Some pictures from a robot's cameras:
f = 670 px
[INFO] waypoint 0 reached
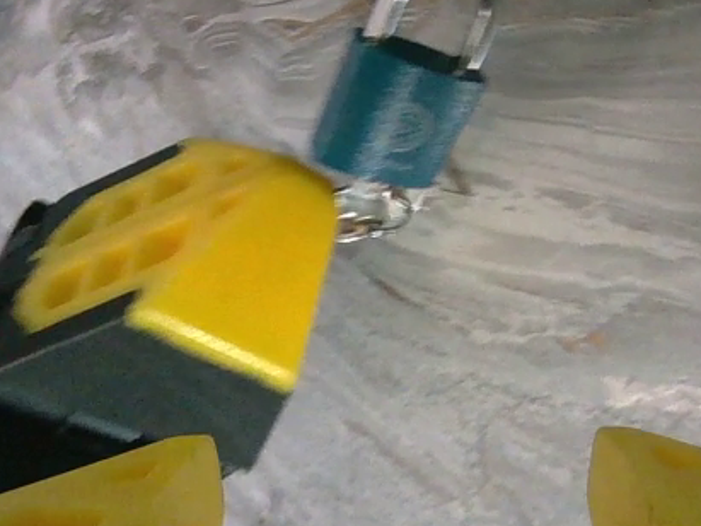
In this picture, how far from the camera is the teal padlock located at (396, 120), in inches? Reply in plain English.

From where the picture was taken, the teal padlock located at (396, 120) is about 4.6 inches away.

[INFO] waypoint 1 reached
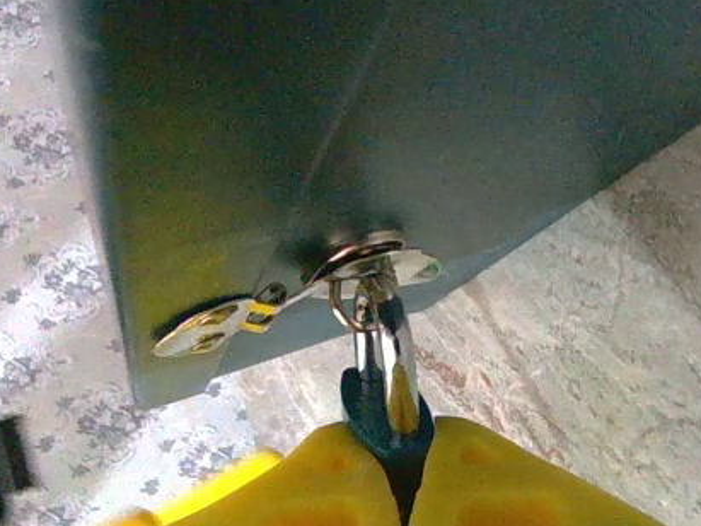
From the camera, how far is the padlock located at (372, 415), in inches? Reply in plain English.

The padlock located at (372, 415) lies at roughly 3.4 inches from the camera.

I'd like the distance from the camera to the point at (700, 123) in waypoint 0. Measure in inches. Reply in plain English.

Along the camera's viewing axis, the point at (700, 123) in waypoint 0 is 4.6 inches out.

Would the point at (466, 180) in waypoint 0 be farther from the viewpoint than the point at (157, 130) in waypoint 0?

No

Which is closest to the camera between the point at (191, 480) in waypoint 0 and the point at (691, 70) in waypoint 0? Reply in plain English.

Of the point at (191, 480) in waypoint 0 and the point at (691, 70) in waypoint 0, nearest the camera position is the point at (191, 480) in waypoint 0.

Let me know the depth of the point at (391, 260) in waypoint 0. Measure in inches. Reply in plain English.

From the lens, the point at (391, 260) in waypoint 0 is about 7.4 inches away.

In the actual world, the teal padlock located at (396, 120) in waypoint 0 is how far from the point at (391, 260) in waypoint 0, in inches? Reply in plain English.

Between the teal padlock located at (396, 120) in waypoint 0 and the point at (391, 260) in waypoint 0, the distance is 3.0 inches.

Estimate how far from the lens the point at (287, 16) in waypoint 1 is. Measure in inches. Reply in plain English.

The distance between the lens and the point at (287, 16) in waypoint 1 is 1.7 inches.

